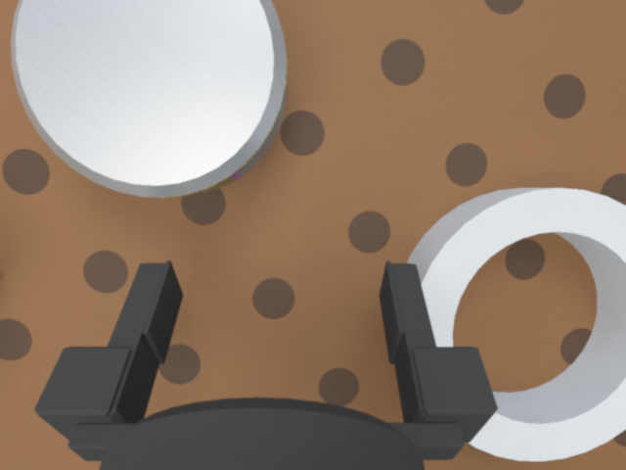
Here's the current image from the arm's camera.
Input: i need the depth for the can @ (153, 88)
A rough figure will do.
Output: 0.12m or so.
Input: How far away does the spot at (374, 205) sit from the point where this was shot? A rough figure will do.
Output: Maybe 0.17m.
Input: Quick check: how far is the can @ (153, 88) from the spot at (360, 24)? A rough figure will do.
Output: Roughly 0.09m in a straight line.
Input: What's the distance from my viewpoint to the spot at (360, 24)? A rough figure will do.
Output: Close to 0.16m.
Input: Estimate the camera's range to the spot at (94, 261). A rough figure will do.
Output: Looks like 0.16m.
